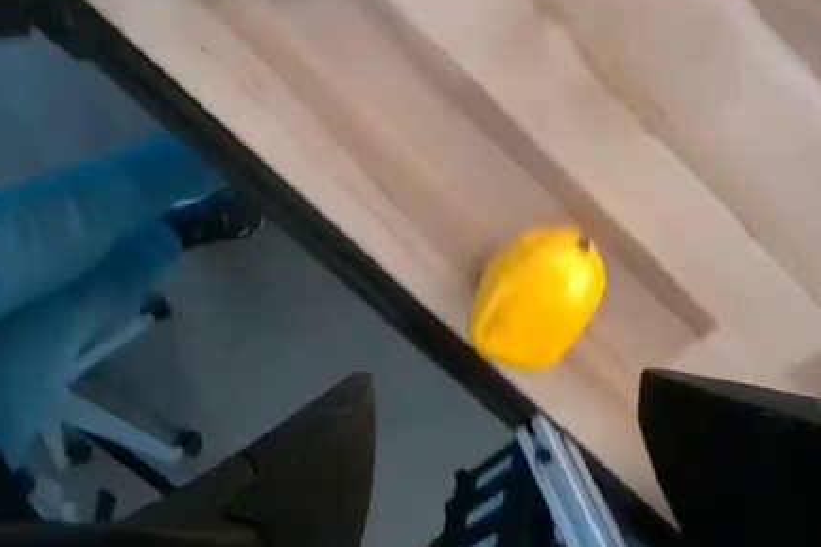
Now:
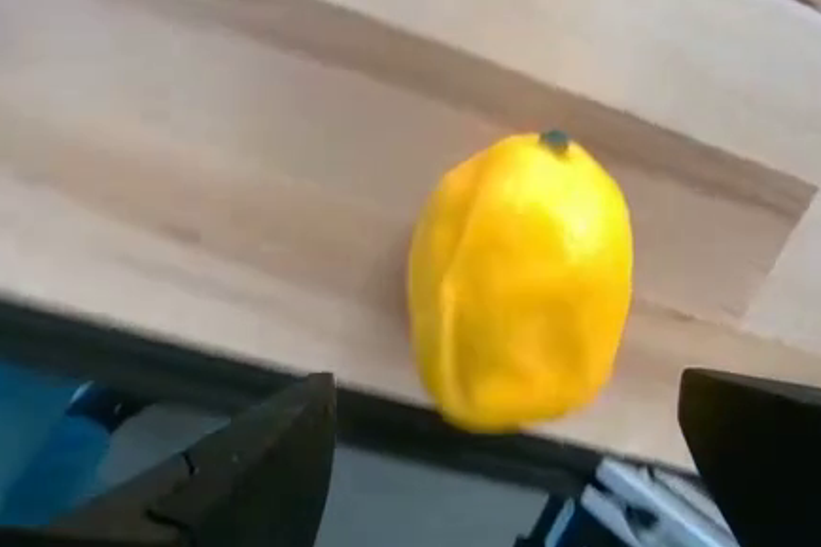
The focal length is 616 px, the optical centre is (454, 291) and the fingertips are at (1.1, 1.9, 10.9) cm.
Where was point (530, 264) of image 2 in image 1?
[542, 292]
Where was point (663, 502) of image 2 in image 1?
[559, 453]
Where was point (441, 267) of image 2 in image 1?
[504, 273]
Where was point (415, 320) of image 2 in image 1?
[479, 290]
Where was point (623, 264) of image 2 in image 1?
[587, 312]
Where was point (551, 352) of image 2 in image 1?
[532, 336]
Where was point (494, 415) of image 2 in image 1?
[491, 352]
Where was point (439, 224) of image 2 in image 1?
[513, 254]
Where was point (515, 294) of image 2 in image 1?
[529, 302]
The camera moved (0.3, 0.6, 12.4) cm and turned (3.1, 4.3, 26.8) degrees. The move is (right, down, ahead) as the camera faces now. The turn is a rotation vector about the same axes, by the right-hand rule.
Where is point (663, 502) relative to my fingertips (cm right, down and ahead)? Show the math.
In image 1: (559, 453)
Lens distortion: small
Without the rotation = (559, 453) rotated by (-3.1, -4.3, -26.8) degrees = (584, 431)
Parallax in x = 584 - 663 = -79 px
Pixels from centre = 584 - 454 = 130 px
Depth = (focal length * move right - pixels from centre * move ahead) / parallax = (616 * 0.3 - 130 * 12.4) / (-79) = (184.8 - 1612) / (-79) = -1427.2 / (-79) = 18.1 cm
Right of the camera = (x - centre x) * depth / focal length = (663 - 454) * 18.1 / 616 = 6.1 cm
Down from the camera = (y - centre y) * depth / focal length = (502 - 291) * 18.1 / 616 = 6.2 cm
From the fingertips = (right, down, depth) - fingertips = (6.1, 6.2, 18.1) - (1.1, 1.9, 10.9) = (5.0, 4.3, 7.2) cm
Between the fingers? no
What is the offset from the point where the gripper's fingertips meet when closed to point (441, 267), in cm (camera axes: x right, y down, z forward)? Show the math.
In image 1: (504, 273)
Lens distortion: small, but the shift is too small to rely on once the turn is undone
Depth by eye: about 11.8 cm
Right of the camera = (x - centre x) * depth / focal length = (441 - 454) * 11.8 / 616 = -0.2 cm
Down from the camera = (y - centre y) * depth / focal length = (267 - 291) * 11.8 / 616 = -0.5 cm
From the fingertips = (right, down, depth) - fingertips = (-0.2, -0.5, 11.8) - (1.1, 1.9, 10.9) = (-1.3, -2.4, 0.9) cm
Between the fingers? no
